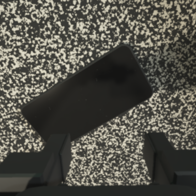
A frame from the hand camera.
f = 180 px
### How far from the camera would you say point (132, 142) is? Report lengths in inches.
9.1 inches.

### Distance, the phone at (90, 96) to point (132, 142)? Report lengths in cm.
8.7 centimeters.

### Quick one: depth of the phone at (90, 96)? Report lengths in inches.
7.9 inches.

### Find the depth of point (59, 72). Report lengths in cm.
20.1 centimeters.

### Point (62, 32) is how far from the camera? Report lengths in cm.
18.6 centimeters.

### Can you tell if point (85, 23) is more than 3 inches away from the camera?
Yes.

